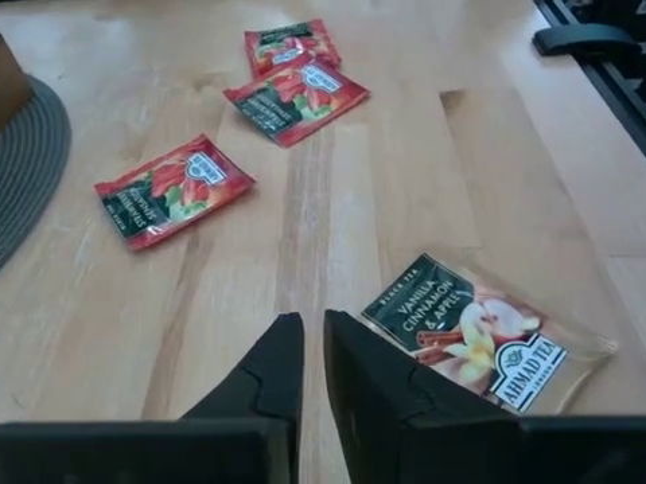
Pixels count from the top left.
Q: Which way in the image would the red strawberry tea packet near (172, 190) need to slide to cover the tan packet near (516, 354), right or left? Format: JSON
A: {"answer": "right"}
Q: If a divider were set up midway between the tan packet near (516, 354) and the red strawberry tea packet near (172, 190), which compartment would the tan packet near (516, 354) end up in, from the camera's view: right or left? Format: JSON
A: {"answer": "right"}
